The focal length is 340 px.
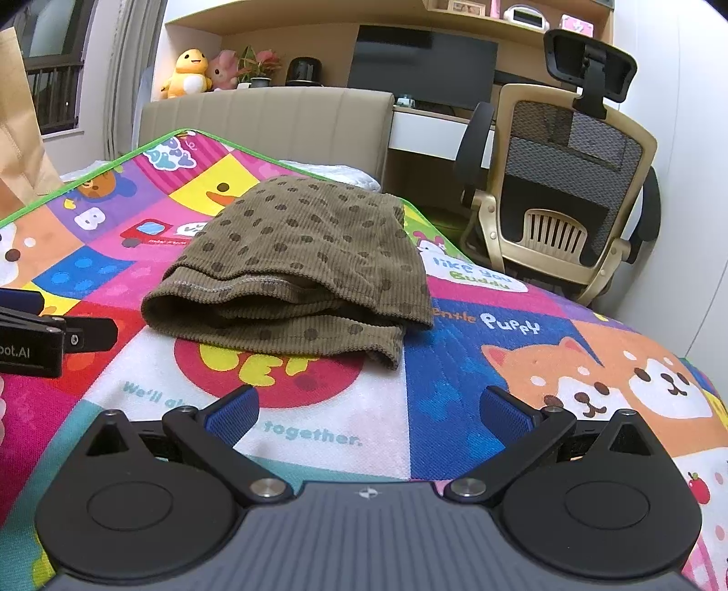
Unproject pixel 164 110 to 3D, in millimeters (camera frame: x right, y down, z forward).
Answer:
(-1099, -1074, 1351)

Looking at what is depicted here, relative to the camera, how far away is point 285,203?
0.272 metres

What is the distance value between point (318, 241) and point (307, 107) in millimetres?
1193

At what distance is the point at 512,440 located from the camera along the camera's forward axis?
0.102 metres

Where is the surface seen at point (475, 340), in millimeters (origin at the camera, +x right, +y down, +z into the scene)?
(86, 24, 263)

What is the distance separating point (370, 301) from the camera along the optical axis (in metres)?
0.231

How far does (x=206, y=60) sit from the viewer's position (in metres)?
1.469

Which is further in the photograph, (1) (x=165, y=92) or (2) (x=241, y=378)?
(1) (x=165, y=92)

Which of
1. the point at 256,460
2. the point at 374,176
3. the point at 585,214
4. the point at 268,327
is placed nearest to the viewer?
the point at 256,460

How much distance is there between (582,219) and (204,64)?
2111 millimetres

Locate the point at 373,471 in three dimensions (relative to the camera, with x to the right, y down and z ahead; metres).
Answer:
(0.002, 0.076, 0.148)

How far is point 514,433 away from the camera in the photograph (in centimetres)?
10.0

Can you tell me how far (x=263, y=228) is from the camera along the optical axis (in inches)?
9.73

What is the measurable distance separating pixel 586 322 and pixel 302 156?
3.978ft

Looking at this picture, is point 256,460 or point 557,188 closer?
point 256,460

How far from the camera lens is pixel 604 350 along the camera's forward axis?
0.275 m

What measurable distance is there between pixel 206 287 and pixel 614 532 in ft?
0.777

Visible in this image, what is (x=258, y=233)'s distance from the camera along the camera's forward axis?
244 millimetres

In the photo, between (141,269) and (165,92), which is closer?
(141,269)

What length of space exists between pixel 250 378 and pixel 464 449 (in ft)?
0.420

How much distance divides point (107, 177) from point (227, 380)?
1.418 ft

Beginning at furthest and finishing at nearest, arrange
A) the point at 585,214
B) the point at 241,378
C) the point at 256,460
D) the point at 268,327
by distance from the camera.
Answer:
1. the point at 585,214
2. the point at 268,327
3. the point at 241,378
4. the point at 256,460

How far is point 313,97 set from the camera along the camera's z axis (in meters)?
1.132
